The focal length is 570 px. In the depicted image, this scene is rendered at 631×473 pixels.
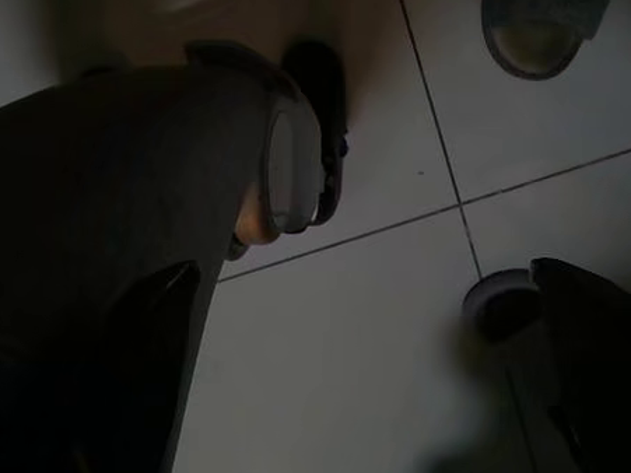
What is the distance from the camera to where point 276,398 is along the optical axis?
0.670 m

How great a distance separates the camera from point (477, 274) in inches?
23.66

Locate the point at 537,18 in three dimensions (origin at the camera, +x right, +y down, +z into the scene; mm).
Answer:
(197, -193, 486)

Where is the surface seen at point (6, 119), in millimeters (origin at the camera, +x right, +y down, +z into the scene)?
(-76, -29, 138)

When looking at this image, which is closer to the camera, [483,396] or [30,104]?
[30,104]

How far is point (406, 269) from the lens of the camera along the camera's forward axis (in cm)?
60.9

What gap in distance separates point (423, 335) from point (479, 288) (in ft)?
0.269

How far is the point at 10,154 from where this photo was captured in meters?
0.129

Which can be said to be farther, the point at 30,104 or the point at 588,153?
the point at 588,153

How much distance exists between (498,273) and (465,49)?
0.233 metres

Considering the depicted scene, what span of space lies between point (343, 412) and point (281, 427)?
0.076m

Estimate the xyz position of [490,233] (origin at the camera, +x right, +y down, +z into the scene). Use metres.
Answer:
(0.180, -0.004, 0.581)

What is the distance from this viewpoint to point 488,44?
1.686 feet

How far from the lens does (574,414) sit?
0.331ft

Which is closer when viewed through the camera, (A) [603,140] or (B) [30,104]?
(B) [30,104]

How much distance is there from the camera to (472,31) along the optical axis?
1.692 ft

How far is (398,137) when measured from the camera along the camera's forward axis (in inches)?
21.95

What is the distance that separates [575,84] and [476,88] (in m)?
0.092

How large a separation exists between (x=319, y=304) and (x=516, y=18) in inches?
13.72

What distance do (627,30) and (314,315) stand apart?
1.369ft

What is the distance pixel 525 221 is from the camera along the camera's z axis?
1.882 feet
